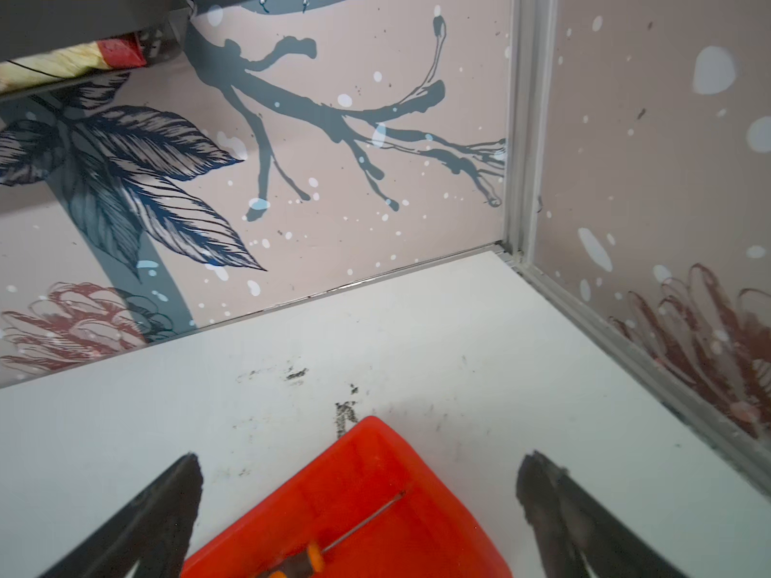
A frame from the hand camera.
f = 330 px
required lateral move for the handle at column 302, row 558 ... left
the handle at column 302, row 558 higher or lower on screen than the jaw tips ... lower
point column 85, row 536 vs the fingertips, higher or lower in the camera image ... lower
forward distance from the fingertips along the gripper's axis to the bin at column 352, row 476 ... 110 mm
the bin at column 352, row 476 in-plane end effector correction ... 6 mm left, 164 mm down
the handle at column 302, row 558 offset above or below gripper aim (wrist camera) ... 179 mm down
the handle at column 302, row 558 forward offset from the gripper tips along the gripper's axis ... 63 mm
